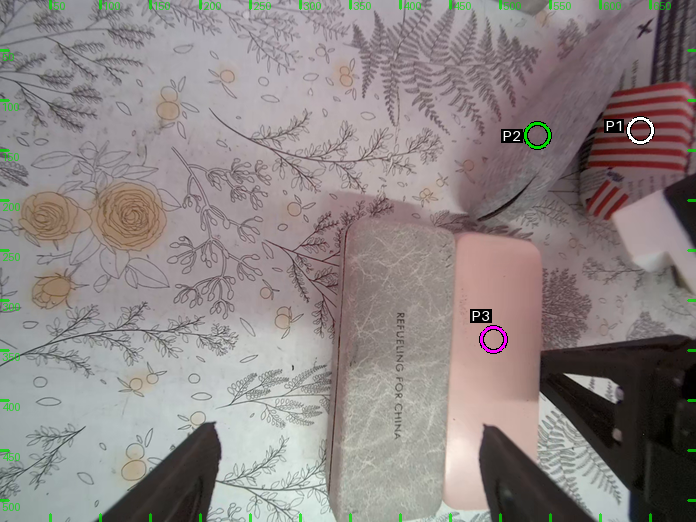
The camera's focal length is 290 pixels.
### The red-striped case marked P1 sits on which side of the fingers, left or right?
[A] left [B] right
B

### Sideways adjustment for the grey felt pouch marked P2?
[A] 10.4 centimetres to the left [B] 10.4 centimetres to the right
B

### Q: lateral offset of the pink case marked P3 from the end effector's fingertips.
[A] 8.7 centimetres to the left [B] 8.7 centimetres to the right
B

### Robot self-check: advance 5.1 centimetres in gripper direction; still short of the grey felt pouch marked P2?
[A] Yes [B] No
A

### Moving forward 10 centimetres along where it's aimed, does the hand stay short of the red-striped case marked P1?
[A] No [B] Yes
B

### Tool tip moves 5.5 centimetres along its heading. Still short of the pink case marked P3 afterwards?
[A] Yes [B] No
A

